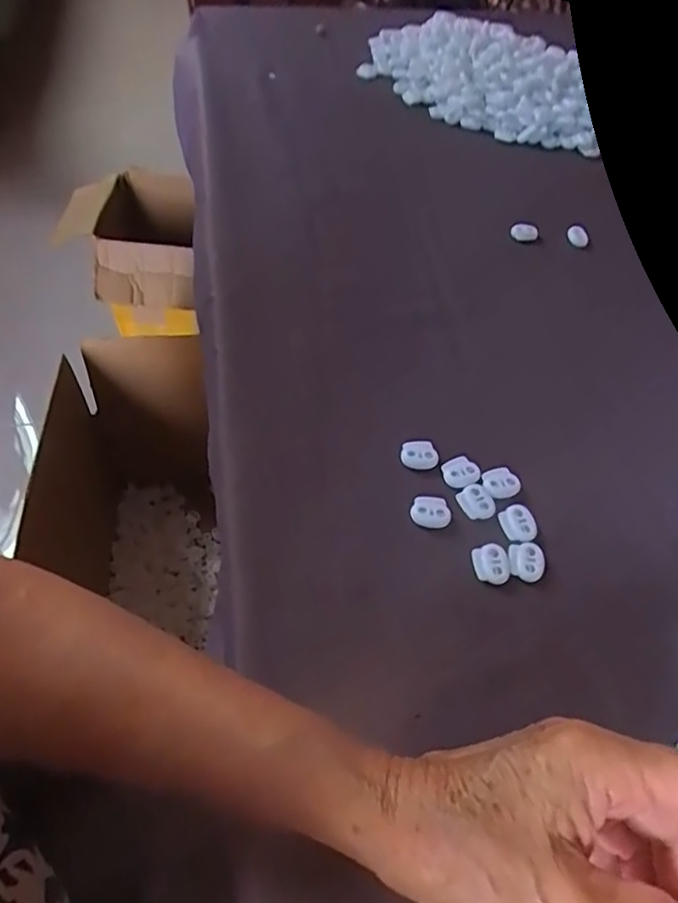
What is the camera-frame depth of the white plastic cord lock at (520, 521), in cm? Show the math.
Opposite edges: (510, 505), (528, 542)
Physical size across the view ≈ 2.4 cm
Size in pixels = √((528 − 510)² + (542 − 505)²) = 41 px
Focal length ≈ 610 px
Depth = focal length × physical size / size in pixels = 610 × 2.4 / 41 = 35.7 cm
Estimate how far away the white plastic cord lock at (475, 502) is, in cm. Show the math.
Opposite edges: (465, 486), (488, 519)
Physical size across the view ≈ 2.3 cm
Size in pixels = √((488 − 465)² + (519 − 486)²) = 40 px
Depth = focal length × physical size / size in pixels = 610 × 2.3 / 40 = 35.1 cm
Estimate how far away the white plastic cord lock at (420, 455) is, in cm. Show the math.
Opposite edges: (400, 456), (439, 456)
Physical size across the view ≈ 2.4 cm
Size in pixels = 439 − 400 = 39 px
Depth = focal length × physical size / size in pixels = 610 × 2.4 / 39 = 37.5 cm
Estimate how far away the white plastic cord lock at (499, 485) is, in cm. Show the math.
Opposite edges: (482, 483), (521, 483)
Physical size across the view ≈ 2.3 cm
Size in pixels = 521 − 482 = 39 px
Depth = focal length × physical size / size in pixels = 610 × 2.3 / 39 = 36.0 cm
